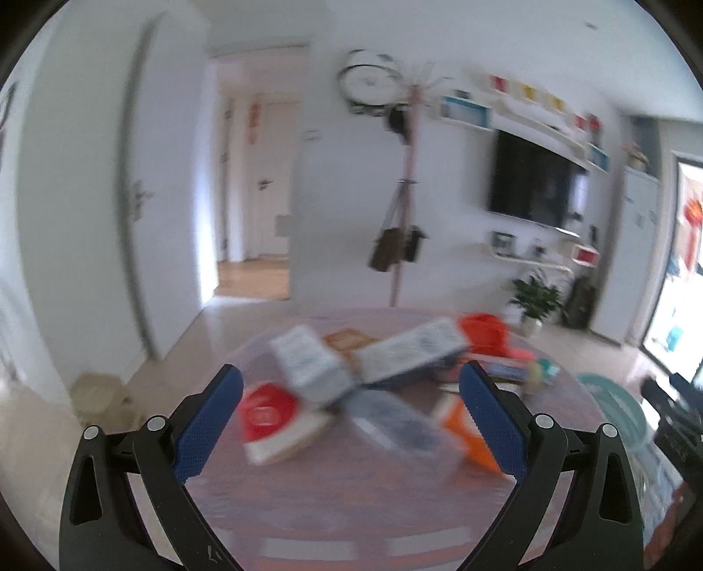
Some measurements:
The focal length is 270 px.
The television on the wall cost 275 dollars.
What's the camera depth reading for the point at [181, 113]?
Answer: From where the picture was taken, the point at [181, 113] is about 1181 mm away.
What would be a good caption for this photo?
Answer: A gripper reaches toward a cluttered round table in a bright white living room.
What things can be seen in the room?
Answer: There is a round table with boxes and packages on it, a wall-mounted TV, a clock, a coat stand with bags, shelves, a potted plant, a green basin and white doors.
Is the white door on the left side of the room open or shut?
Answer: The white door on the left is open.
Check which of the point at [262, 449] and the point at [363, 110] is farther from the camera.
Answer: Of the pair the point at [262, 449] and the point at [363, 110], the one farther out is the point at [363, 110].
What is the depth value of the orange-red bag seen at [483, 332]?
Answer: The orange-red bag seen at [483, 332] appears at a camera distance of 375 mm.
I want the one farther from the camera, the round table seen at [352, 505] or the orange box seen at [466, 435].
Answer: Of the round table seen at [352, 505] and the orange box seen at [466, 435], the more remote from the camera is the orange box.
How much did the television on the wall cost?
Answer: The television cost 275 dollars.
